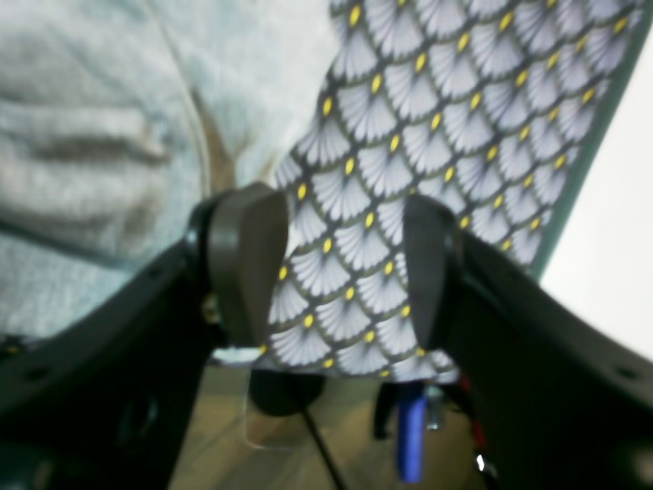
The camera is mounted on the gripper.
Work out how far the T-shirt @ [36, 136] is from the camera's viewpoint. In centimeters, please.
The T-shirt @ [36, 136] sits about 12.6 cm away.
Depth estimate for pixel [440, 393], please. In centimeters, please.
It's 24.0 cm away.
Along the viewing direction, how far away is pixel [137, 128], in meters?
Estimated at 0.136 m.
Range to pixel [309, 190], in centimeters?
Estimated at 17.6 cm.
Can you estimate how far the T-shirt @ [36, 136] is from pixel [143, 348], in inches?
Around 4.0 in.
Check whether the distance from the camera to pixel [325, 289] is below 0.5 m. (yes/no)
yes
